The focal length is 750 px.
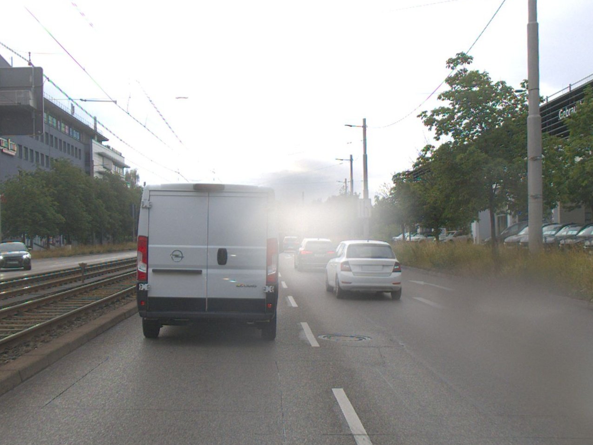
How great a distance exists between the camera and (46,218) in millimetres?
72679

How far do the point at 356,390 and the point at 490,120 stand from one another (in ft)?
74.0

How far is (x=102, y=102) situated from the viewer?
2428 centimetres

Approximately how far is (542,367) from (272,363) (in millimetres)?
3363

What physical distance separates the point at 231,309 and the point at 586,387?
14.2ft

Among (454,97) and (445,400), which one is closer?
(445,400)

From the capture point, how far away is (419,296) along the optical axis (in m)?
19.9

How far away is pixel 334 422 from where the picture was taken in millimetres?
6436

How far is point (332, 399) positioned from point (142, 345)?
386 centimetres

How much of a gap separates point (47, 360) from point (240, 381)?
2263mm

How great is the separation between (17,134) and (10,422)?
27.4 meters

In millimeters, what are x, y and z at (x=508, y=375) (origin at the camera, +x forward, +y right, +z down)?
(8795, 2451, 1683)

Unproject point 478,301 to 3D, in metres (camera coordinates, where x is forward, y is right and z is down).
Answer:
(18.75, 4.47, 1.85)

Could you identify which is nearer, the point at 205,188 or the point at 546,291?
the point at 205,188

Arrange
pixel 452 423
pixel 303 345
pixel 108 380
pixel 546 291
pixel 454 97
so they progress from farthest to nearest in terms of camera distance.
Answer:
1. pixel 454 97
2. pixel 546 291
3. pixel 303 345
4. pixel 108 380
5. pixel 452 423

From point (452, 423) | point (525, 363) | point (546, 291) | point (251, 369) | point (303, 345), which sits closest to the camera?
point (452, 423)

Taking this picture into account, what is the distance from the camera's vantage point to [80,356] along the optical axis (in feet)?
30.9

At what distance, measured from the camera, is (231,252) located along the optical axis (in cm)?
987

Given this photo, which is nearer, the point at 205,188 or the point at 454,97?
the point at 205,188

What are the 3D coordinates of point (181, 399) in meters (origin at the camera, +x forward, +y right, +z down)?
(7.16, -1.11, 1.62)

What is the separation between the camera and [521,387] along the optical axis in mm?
8182

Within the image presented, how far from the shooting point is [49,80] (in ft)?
85.4

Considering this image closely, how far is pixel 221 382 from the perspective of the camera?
7.99 meters
